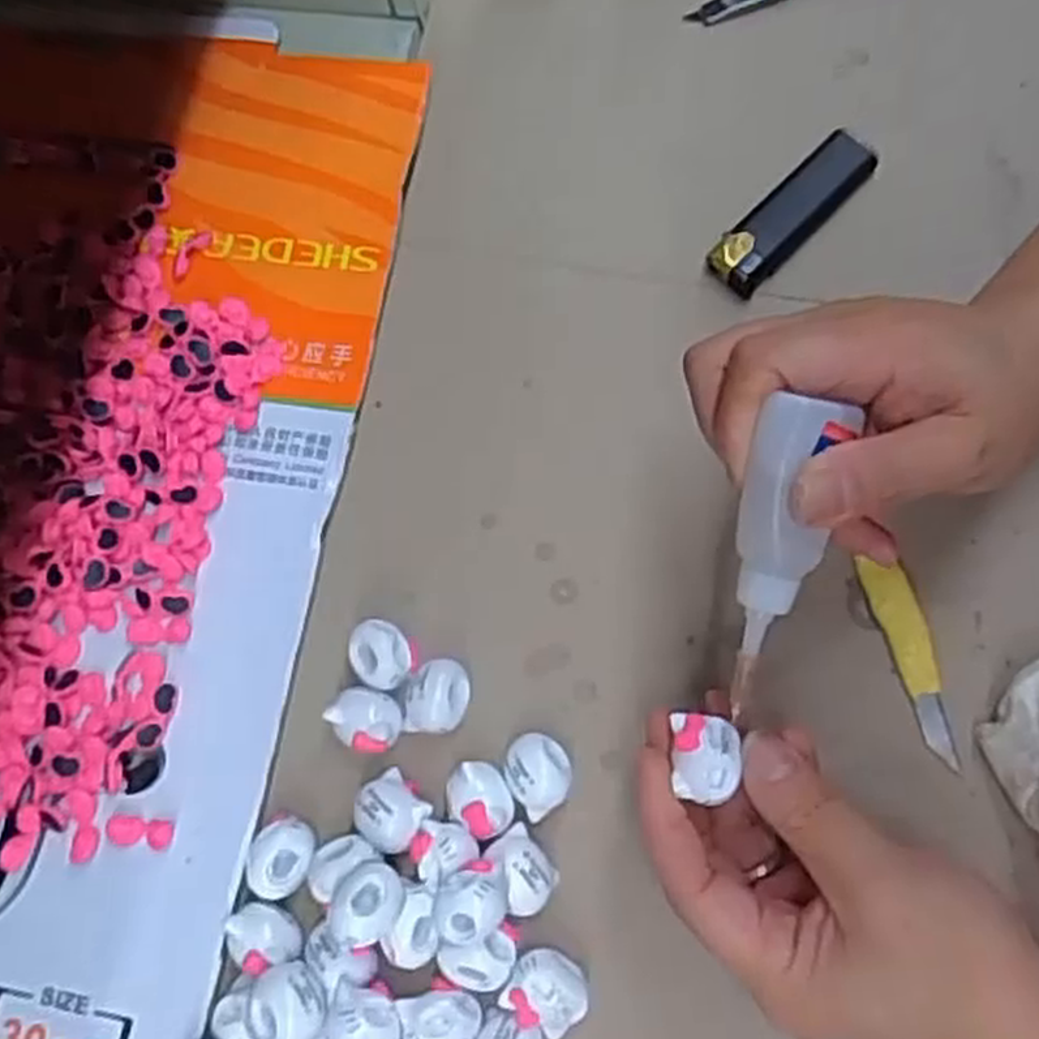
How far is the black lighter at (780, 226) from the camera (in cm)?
42.2
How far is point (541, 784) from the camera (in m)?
0.35
